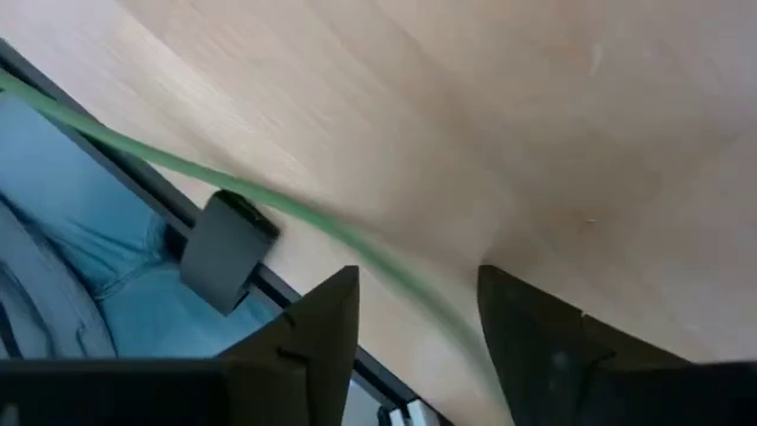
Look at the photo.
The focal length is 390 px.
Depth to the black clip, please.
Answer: approx. 12.8 cm
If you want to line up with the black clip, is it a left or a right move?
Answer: left
